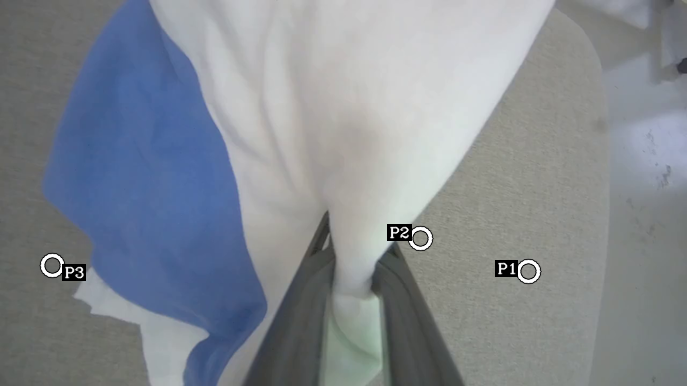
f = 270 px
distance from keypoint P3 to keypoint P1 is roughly thirty centimetres
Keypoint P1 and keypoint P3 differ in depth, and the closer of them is keypoint P3.
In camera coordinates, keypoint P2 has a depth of nineteen centimetres.
